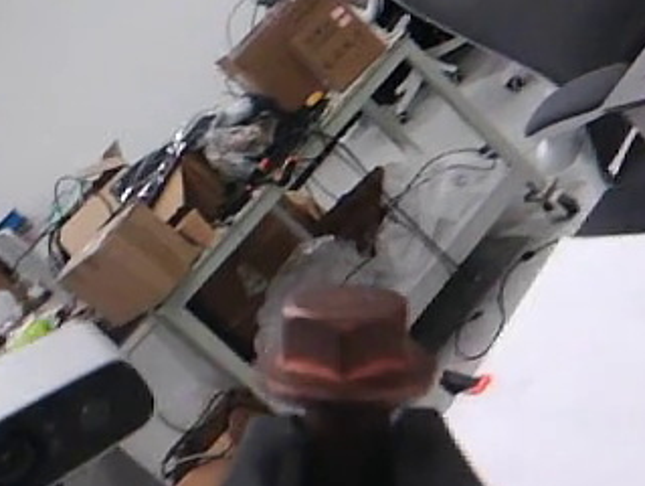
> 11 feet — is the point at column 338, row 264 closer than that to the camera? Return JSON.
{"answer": true}
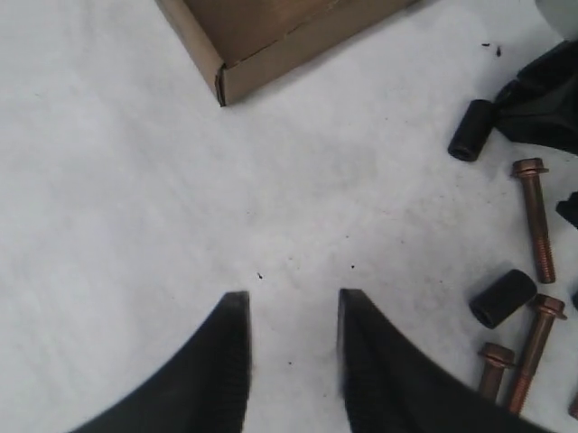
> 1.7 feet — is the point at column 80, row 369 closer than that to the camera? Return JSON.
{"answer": true}
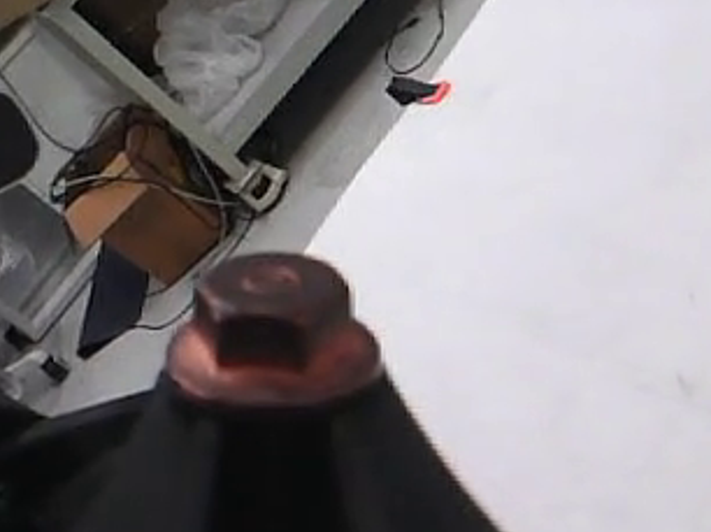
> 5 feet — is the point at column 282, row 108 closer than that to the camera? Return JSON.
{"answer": false}
